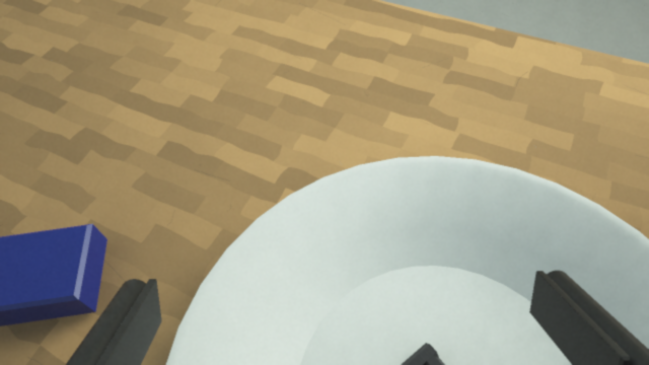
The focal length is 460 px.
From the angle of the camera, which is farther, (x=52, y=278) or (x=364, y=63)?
(x=364, y=63)

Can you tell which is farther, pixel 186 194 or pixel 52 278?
pixel 186 194

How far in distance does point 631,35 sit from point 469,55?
1732mm

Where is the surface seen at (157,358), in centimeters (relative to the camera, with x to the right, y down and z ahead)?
(-5.6, 5.9, 15.3)

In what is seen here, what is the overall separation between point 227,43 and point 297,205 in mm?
126

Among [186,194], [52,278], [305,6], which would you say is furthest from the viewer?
[305,6]

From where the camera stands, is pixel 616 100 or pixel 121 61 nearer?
pixel 616 100

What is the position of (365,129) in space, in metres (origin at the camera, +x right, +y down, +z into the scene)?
(0.018, -0.024, 0.206)

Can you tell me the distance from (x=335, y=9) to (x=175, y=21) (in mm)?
90

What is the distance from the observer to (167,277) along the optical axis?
6.68 inches

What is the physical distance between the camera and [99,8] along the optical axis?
0.888 ft

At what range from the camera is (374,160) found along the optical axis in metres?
0.195

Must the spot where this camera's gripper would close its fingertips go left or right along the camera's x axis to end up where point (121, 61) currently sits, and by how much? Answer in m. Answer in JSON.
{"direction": "left", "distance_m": 0.113}

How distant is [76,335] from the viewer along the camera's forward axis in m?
0.159

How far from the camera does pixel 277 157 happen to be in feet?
0.653

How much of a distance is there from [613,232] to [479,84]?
0.314 ft

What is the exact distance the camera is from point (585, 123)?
201mm

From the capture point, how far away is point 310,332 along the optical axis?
15.1 centimetres

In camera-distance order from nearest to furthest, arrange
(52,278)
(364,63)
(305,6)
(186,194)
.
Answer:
(52,278), (186,194), (364,63), (305,6)

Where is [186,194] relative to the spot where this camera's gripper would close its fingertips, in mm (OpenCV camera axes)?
(-63, -21, 85)

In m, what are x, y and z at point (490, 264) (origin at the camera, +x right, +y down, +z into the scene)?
(0.057, 0.028, 0.159)

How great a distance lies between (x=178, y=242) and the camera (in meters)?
0.178

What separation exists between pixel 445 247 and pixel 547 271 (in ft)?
0.110

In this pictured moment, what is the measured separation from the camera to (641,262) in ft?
0.468

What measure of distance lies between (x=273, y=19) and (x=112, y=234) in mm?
145

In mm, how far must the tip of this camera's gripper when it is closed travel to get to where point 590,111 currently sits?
161
